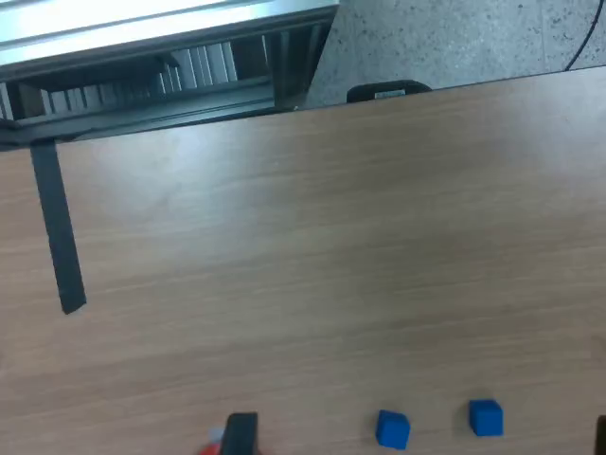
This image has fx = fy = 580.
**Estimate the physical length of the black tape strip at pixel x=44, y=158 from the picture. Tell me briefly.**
close to 6.2 inches

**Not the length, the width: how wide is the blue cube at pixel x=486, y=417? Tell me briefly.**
Maybe 1.2 inches.

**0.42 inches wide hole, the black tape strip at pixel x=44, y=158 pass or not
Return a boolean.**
false

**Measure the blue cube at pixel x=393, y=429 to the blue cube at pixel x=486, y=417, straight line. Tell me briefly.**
Estimated: 3.5 inches.

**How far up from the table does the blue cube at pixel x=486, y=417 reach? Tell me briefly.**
It stands 1.0 inches high.

